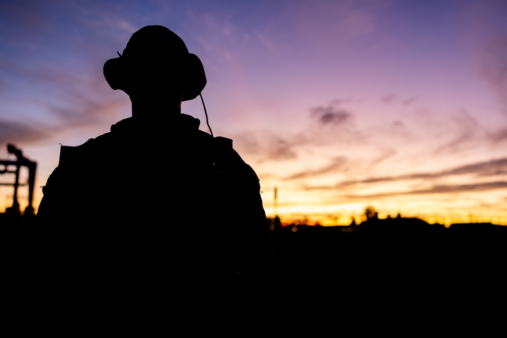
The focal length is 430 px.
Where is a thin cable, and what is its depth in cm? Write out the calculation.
Pixel: (206, 115)
Opposite edges: (200, 92), (212, 136)
Span in pixels = √((212 - 200)² + (136 - 92)²) = 46 px
Physical span ≈ 14.3 cm
Depth = focal length · physical span / span in pixels = 430 · 14.3 / 46 = 133.7 cm
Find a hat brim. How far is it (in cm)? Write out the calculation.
Pixel: (189, 75)
Opposite edges: (104, 72), (205, 78)
Span in pixels = √((205 - 104)² + (78 - 72)²) = 101 px
Physical span ≈ 32.2 cm
Depth = focal length · physical span / span in pixels = 430 · 32.2 / 101 = 137.1 cm
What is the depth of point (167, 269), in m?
1.109
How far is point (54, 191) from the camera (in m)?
1.125
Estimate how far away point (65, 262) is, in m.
1.078
